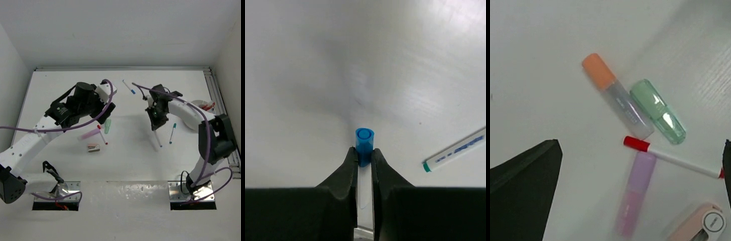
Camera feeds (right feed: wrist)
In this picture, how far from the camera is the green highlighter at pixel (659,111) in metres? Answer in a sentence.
I'd estimate 0.375 m.
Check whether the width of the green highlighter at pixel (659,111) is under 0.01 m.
no
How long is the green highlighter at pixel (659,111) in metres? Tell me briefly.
0.086 m.
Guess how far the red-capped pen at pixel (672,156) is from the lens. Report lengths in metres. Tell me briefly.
Looks like 0.379 m.
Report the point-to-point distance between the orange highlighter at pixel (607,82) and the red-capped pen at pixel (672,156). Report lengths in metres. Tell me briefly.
0.114 m or so.
